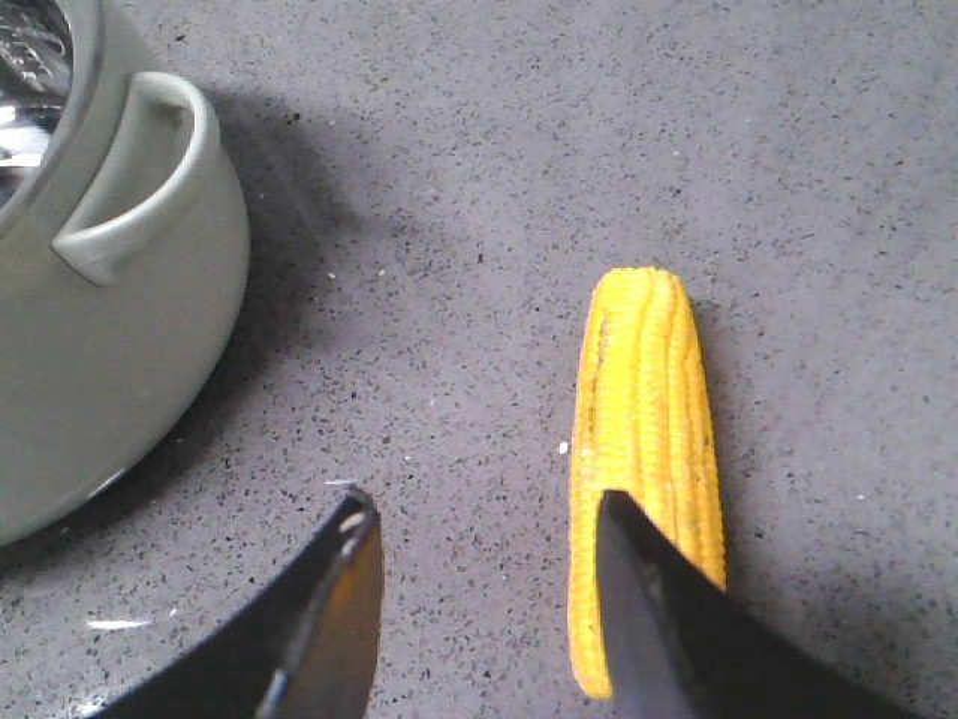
A hand reaching in from which edge of the photo is less likely to knock the corn, right or left? left
To put the corn at the image centre by sliding the object itself, should it move left or right? left
